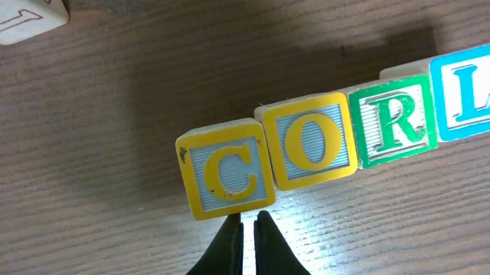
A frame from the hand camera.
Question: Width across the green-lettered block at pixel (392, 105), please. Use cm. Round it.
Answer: Around 3 cm.

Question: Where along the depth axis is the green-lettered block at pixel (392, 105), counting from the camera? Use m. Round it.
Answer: Around 0.09 m.

